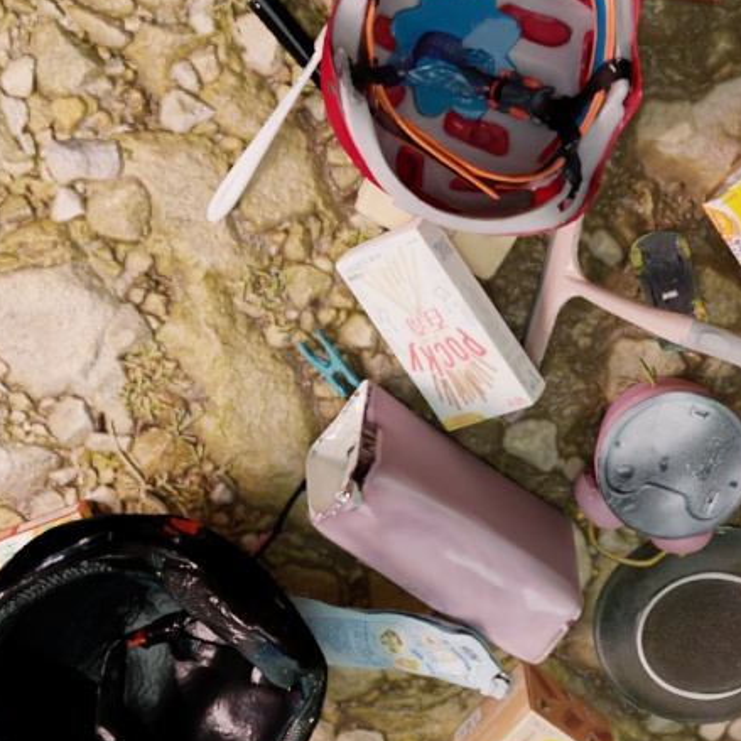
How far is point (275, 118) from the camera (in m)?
1.074
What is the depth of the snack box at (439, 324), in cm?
111.7
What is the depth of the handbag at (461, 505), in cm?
111.9
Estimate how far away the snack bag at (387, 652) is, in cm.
114.6
